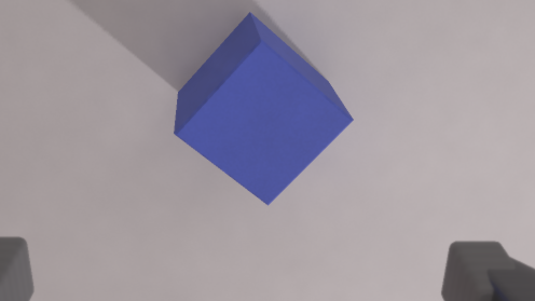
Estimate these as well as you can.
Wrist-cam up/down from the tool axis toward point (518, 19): up
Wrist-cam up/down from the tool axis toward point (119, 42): up
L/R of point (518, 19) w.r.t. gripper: right
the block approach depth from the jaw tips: 2 inches
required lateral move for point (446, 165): right
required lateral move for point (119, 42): left
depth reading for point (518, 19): 8 inches
